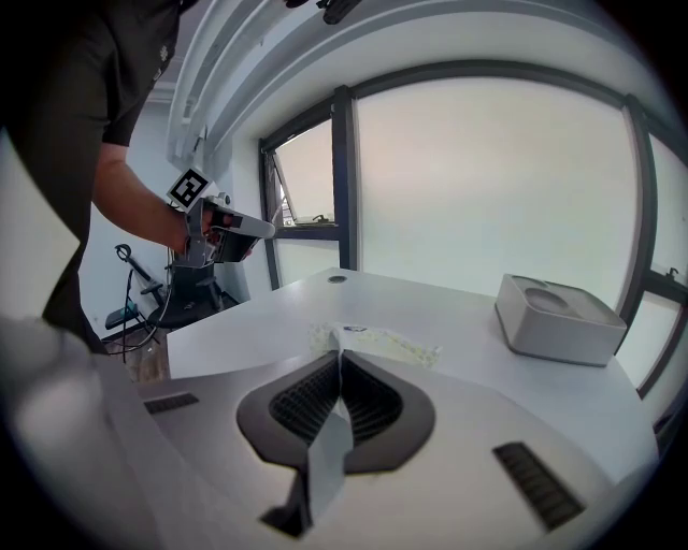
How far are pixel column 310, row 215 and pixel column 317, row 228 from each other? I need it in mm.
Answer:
Roughly 284 millimetres.
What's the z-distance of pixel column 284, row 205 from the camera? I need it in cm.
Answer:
Roughly 146.8 centimetres from the viewpoint.
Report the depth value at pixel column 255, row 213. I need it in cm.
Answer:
132.6 centimetres.
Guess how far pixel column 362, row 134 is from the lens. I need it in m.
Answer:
About 0.751 metres.
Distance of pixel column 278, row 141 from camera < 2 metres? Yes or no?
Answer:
Yes
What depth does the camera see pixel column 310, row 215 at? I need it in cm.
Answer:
Looks like 128.2 centimetres.
